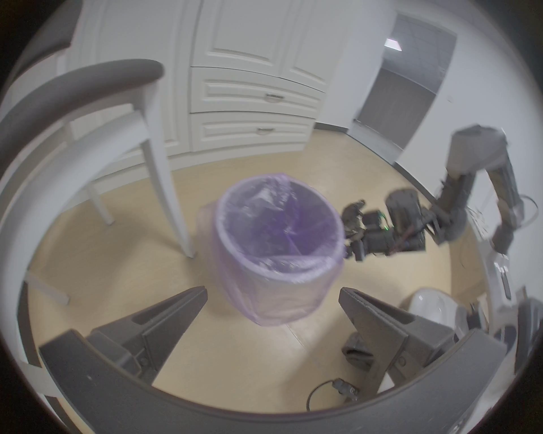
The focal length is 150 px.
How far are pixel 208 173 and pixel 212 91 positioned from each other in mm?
360

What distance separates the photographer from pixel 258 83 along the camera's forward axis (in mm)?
500

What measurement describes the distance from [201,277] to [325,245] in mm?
334

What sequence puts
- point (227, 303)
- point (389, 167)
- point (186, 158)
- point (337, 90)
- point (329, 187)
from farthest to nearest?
point (389, 167) → point (337, 90) → point (329, 187) → point (186, 158) → point (227, 303)

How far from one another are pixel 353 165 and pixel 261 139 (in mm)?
870

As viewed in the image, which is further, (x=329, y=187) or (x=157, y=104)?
(x=329, y=187)

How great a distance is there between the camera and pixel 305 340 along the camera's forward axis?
311 millimetres

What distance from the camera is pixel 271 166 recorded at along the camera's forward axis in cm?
79.8

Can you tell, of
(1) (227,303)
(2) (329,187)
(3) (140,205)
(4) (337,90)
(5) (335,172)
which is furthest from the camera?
(4) (337,90)

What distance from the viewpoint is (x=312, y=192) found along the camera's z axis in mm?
317

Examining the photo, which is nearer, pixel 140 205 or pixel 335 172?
pixel 140 205

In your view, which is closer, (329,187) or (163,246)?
(163,246)

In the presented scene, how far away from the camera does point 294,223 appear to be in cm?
34.5

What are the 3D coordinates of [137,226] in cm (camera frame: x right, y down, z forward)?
(-46.8, 3.3, 39.7)

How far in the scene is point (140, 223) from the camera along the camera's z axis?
40.8 cm

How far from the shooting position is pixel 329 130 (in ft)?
6.031

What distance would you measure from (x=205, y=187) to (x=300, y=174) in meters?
0.518

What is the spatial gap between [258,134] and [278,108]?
17.9cm

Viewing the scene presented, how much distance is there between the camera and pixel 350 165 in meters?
1.138

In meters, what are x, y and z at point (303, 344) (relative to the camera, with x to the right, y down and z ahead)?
(0.084, 0.334, 0.305)

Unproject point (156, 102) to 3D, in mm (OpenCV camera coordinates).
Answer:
(-138, -138, 118)

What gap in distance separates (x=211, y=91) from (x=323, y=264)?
682 millimetres

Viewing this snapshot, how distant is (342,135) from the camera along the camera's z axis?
186.7 centimetres
